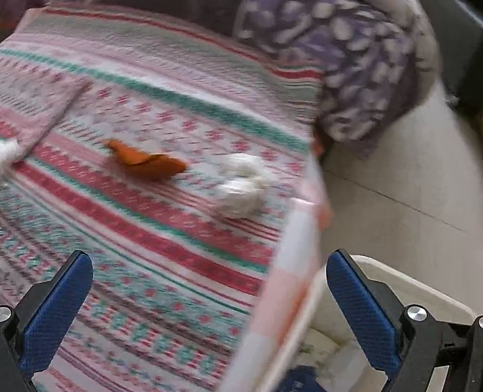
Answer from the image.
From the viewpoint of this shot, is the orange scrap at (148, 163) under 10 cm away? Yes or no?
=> no
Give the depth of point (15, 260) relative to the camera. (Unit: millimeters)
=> about 191 mm
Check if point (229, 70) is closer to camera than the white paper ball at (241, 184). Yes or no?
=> no
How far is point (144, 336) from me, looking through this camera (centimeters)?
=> about 18.4 cm
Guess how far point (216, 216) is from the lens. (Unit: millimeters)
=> about 243 mm
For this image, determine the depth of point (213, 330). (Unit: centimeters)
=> about 19.4 cm
